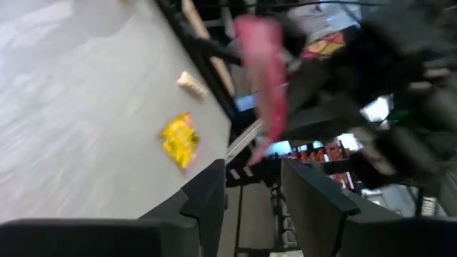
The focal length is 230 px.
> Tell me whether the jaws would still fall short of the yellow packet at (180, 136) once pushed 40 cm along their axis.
no
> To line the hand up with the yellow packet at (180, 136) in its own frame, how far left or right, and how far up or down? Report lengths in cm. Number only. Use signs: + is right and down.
[-8.9, 7.6]
